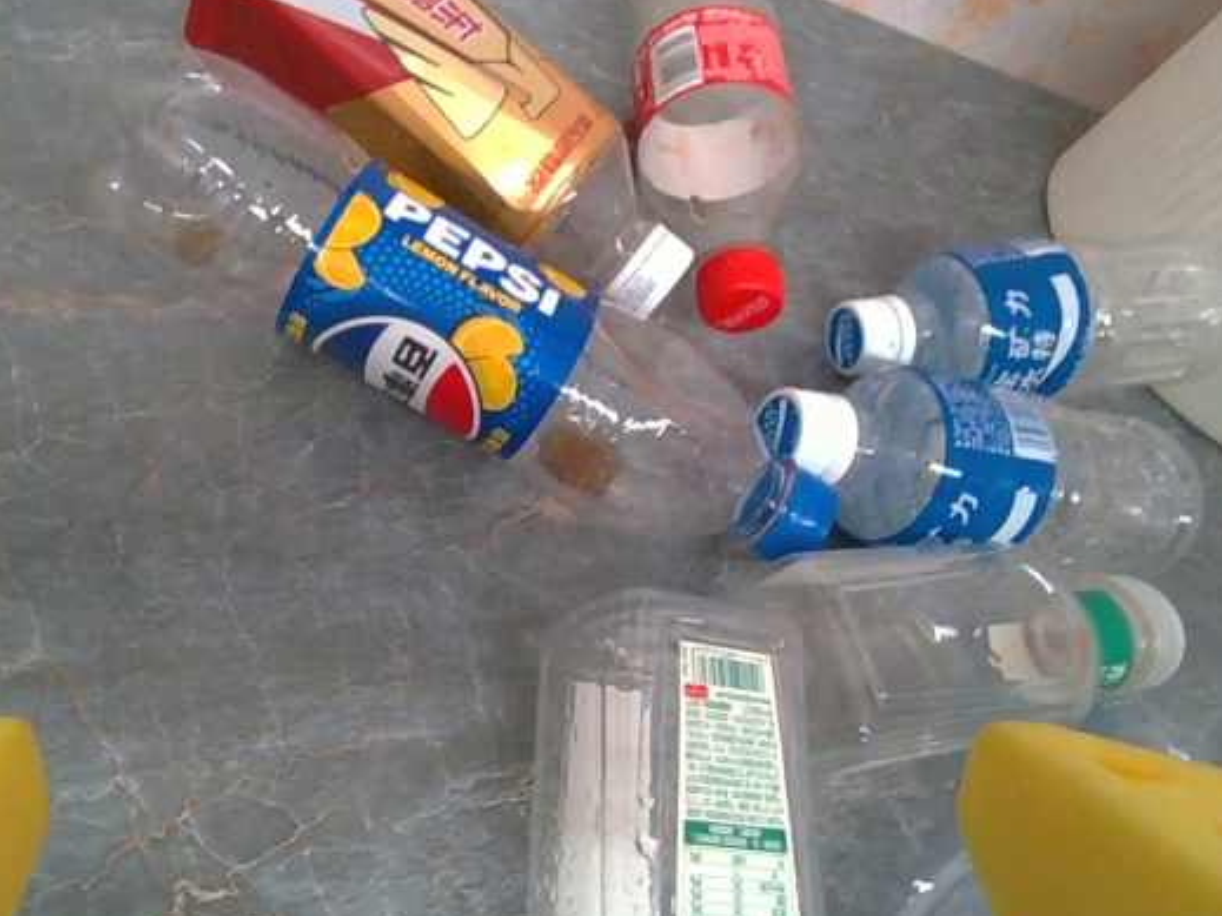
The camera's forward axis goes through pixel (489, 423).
**Question:** Determine the 3D coordinates of the green-and-white label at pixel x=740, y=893 in the camera frame, defined as x right, y down, z forward, and express them in centimetres.
**Answer:** (5.4, 10.0, 19.7)

